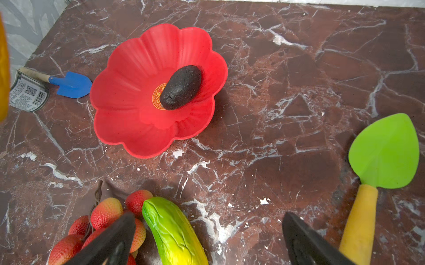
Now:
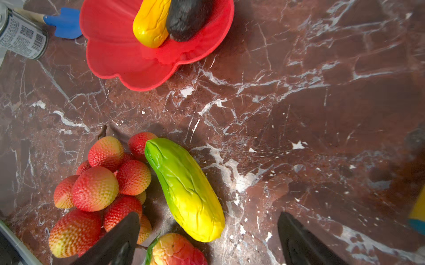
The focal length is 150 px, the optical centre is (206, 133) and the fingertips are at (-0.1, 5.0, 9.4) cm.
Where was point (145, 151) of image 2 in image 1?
[142, 210]
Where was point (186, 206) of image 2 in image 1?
[178, 260]
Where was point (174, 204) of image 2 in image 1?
[168, 259]
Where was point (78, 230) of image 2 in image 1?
out of view
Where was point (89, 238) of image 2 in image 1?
out of view
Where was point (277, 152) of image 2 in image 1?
[249, 206]
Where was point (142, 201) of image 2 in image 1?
[134, 256]
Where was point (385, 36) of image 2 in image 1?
[311, 125]
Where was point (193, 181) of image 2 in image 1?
[184, 237]
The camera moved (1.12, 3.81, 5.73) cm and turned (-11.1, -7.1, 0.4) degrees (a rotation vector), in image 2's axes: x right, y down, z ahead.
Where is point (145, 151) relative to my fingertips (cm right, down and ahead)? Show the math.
Same point in image 1: (142, 210)
Lens distortion: small, but non-square pixels can throw off triangulation
Depth by eye ~ 17.8 cm
Right of the camera = (x - centre x) * depth / focal length = (145 - 206) * 17.8 / 150 = -7.2 cm
Down from the camera = (y - centre y) * depth / focal length = (151 - 133) * 17.8 / 150 = 2.1 cm
Offset = (right, down, depth) - fingertips = (-7.2, 2.1, 17.8) - (-0.1, 5.0, 9.4) = (-7.1, -2.9, 8.4) cm
Between the fingers? no
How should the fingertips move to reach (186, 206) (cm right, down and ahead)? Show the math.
Same point in image 1: (178, 260)
Lens distortion: small
With the camera's turn undone = (178, 260) rotated by (11.1, 7.1, -0.4) degrees = (200, 216)
Parallax in x = 200 - 186 = 14 px
Pixels from centre = 200 - 206 = -6 px
Depth = (focal length * move right - pixels from centre * move ahead) / parallax = (150 * 1.12 - (-6) * 5.73) / 14 = (168 - (-34.38)) / 14 = 202.38 / 14 = 14.5 cm
Right of the camera ~ -1.9 cm
Down from the camera ~ 6.6 cm
Offset = (right, down, depth) - fingertips = (-1.9, 6.6, 14.5) - (-0.1, 5.0, 9.4) = (-1.8, 1.6, 5.1) cm
Between the fingers? no
